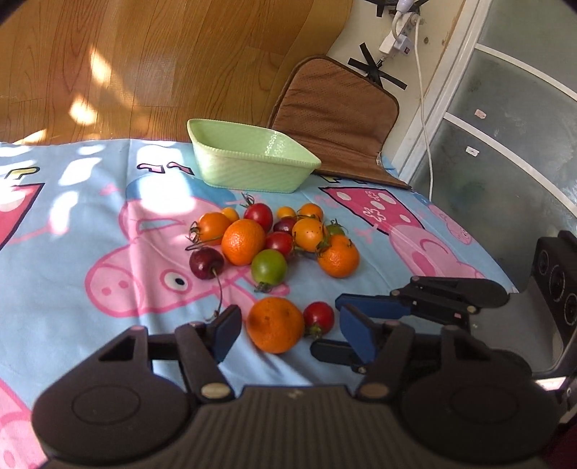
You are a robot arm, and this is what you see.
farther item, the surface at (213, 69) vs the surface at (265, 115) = the surface at (265, 115)
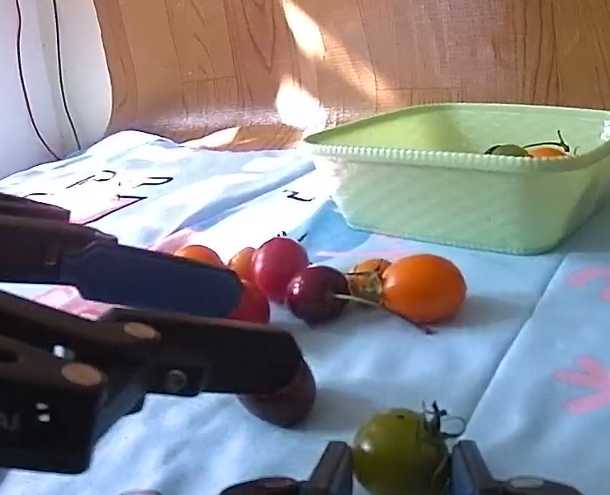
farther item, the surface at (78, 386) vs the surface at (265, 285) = the surface at (265, 285)
